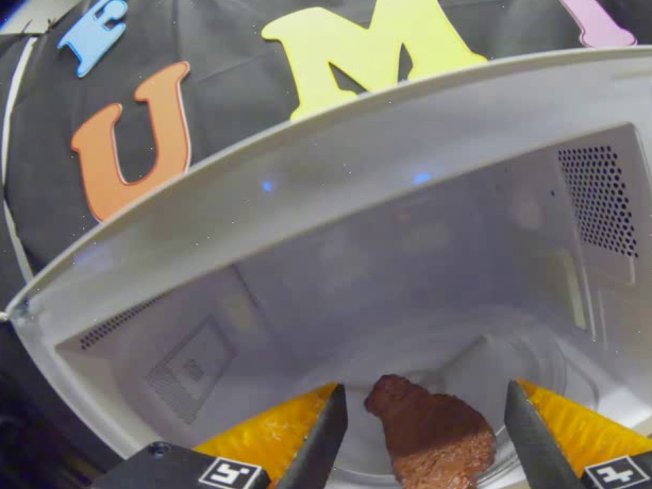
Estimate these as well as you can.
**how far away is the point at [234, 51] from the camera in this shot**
About 544 mm

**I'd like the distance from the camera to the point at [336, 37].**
About 529 mm

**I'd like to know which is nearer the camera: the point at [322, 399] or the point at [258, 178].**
The point at [258, 178]

